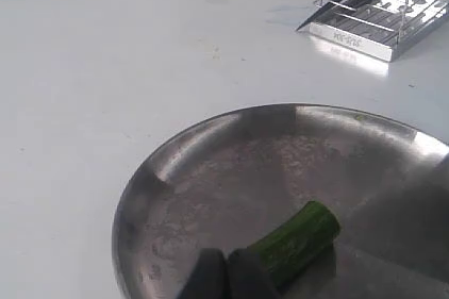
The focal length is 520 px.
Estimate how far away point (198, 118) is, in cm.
43.2
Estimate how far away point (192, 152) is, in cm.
37.8
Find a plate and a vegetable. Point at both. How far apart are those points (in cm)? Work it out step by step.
Plate: pixel (412, 225), depth ≈ 33.6 cm
Vegetable: pixel (297, 242), depth ≈ 30.2 cm
Difference in the image plane ≈ 7.8 cm
Depth difference = 33.6 − 30.2 = 3.4 cm
Total distance = √(difference in the image plane² + depth difference²) = √(7.8² + 3.4²) = 8.5 cm
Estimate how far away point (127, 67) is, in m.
0.51
